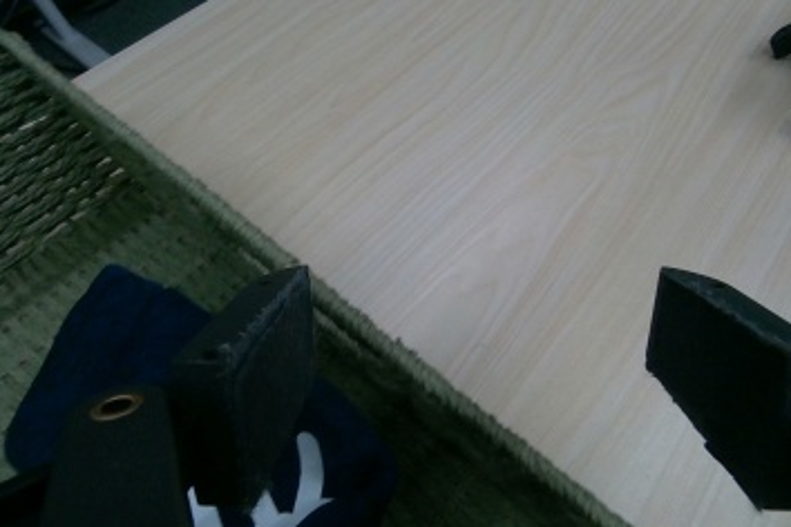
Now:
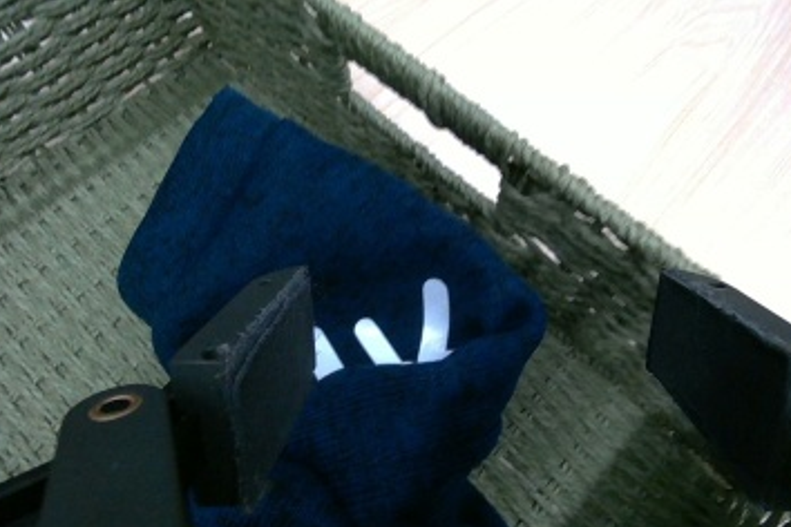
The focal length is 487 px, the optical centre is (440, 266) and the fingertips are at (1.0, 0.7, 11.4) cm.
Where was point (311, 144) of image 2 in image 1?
[186, 316]
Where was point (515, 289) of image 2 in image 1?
[366, 448]
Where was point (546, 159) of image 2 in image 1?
[379, 334]
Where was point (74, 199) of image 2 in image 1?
out of view
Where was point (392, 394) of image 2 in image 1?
out of view
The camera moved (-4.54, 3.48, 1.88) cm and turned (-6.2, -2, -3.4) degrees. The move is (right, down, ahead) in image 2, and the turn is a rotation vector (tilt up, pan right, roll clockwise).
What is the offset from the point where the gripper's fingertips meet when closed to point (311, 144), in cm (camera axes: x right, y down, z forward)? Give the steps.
In image 1: (186, 316)
Lens distortion: small
Corrected for the turn = (186, 316) rotated by (6.2, 2, 3.4) degrees = (207, 248)
Parallax in x = 207 − 311 = -104 px
Pixels from centre = 207 − 440 = -233 px
Depth = (focal length × move right − pixels from centre × move ahead) / parallax = (487 × (-4.54) − (-233) × 1.88) / (-104) = (-2210.98 − (-438.04)) / (-104) = -1772.94 / (-104) = 17.0 cm
Right of the camera = (x − centre x) × depth / focal length = (311 − 440) × 17.0 / 487 = -4.5 cm
Down from the camera = (y − centre y) × depth / focal length = (144 − 266) × 17.0 / 487 = -4.3 cm
From the fingertips = (right, down, depth) − fingertips = (-4.5, -4.3, 17.0) − (1.0, 0.7, 11.4) = (-5.5, -5.0, 5.6) cm
Between the fingers? no
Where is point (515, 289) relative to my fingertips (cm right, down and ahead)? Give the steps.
In image 1: (366, 448)
Lens distortion: small
Corrected for the turn = (366, 448) rotated by (6.2, 2, 3.4) degrees = (377, 385)
Parallax in x = 377 − 515 = -138 px
Pixels from centre = 377 − 440 = -63 px
Depth = (focal length × move right − pixels from centre × move ahead) / parallax = (487 × (-4.54) − (-63) × 1.88) / (-138) = (-2210.98 − (-118.44)) / (-138) = -2092.54 / (-138) = 15.2 cm
Right of the camera = (x − centre x) × depth / focal length = (515 − 440) × 15.2 / 487 = 2.3 cm
Down from the camera = (y − centre y) × depth / focal length = (289 − 266) × 15.2 / 487 = 0.7 cm
From the fingertips = (right, down, depth) − fingertips = (2.3, 0.7, 15.2) − (1.0, 0.7, 11.4) = (1.3, 0.0, 3.8) cm
Between the fingers? no
